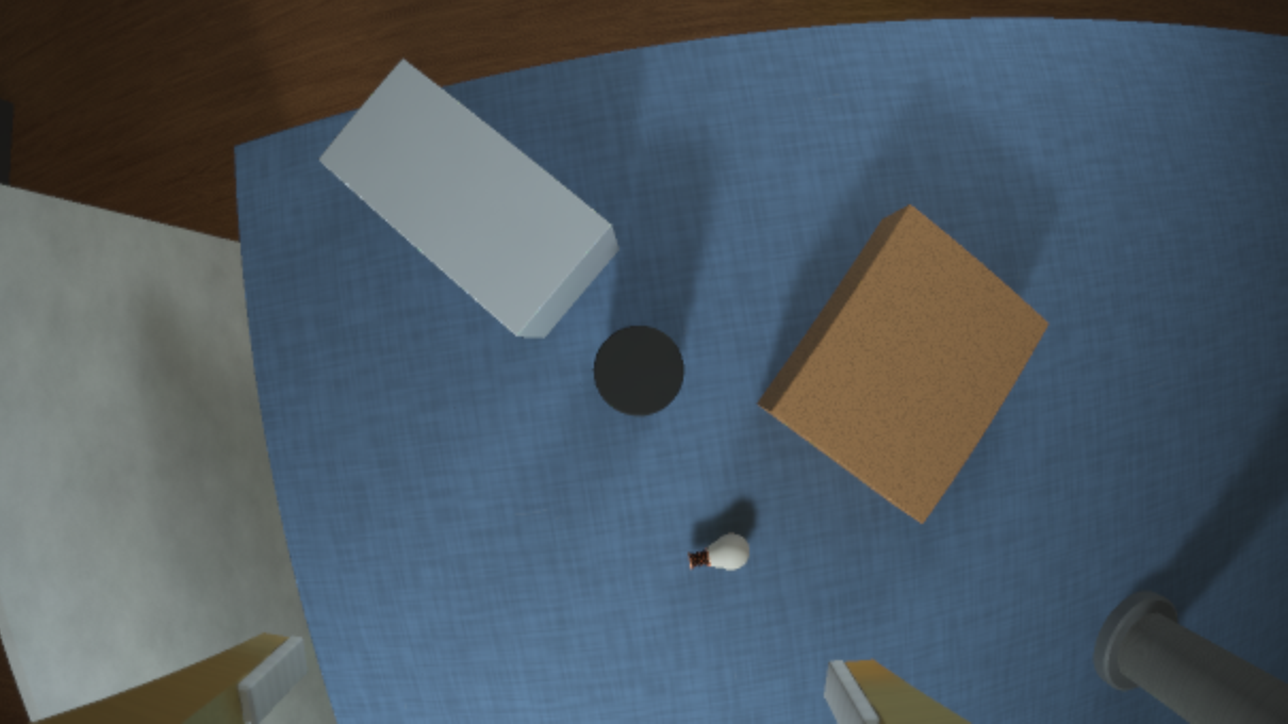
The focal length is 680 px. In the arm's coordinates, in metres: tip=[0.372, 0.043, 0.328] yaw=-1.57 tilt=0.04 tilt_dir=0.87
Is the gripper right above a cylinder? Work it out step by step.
Cylinder: at (639, 371)
Spot straight below the gripper: (628, 417)
Gap right in the picture ~ 0.008 m
Gap up in the picture ~ 0.035 m
Picture right, in the arm's axes = (cos(yaw), sin(yaw)) = (cos(-1.57), sin(-1.57)) = (0.001, -1.000)
Picture up, in the arm's axes = (-sin(yaw), cos(yaw)) = (1.000, 0.001)
Move = gap right * picture right + gap up * picture up = 0.008 * (0.001, -1.000) + 0.035 * (1.000, 0.001) = (0.035, -0.008) m
Target = tip + move = (0.372, 0.043) + (0.035, -0.008) = (0.407, 0.035) m
Length of the move = sqrt(0.035**2 + (-0.008)**2) = 0.036 m
Lined up (within 0.02 m)? 0.036 >= 0.02, so no
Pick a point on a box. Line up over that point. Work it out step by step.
Box: at (471, 203)
Spot straight below the gripper: (628, 417)
Gap right in the picture ~ -0.086 m
Gap up in the picture ~ 0.128 m
Picture right, in the arm's axes = (cos(yaw), sin(yaw)) = (cos(-1.57), sin(-1.57)) = (0.001, -1.000)
Picture up, in the arm's axes = (-sin(yaw), cos(yaw)) = (1.000, 0.001)
Move = gap right * picture right + gap up * picture up = -0.086 * (0.001, -1.000) + 0.128 * (1.000, 0.001) = (0.128, 0.086) m
Target = tip + move = (0.372, 0.043) + (0.128, 0.086) = (0.500, 0.129) m
Length of the move = sqrt(0.128**2 + 0.086**2) = 0.154 m
Lined up to begin with (within 0.02 m)? 0.154 >= 0.02, so no
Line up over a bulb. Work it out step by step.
Bulb: at (722, 552)
Spot straight below the gripper: (628, 417)
Gap right in the picture ~ 0.066 m
Gap up in the picture ~ -0.088 m
Picture right, in the arm's axes = (cos(yaw), sin(yaw)) = (cos(-1.57), sin(-1.57)) = (0.001, -1.000)
Picture up, in the arm's axes = (-sin(yaw), cos(yaw)) = (1.000, 0.001)
Move = gap right * picture right + gap up * picture up = 0.066 * (0.001, -1.000) + (-0.088) * (1.000, 0.001) = (-0.088, -0.066) m
Target = tip + move = (0.372, 0.043) + (-0.088, -0.066) = (0.284, -0.023) m
Length of the move = sqrt((-0.088)**2 + (-0.066)**2) = 0.110 m
Lined up to begin with (within 0.02 m)? 0.110 >= 0.02, so no
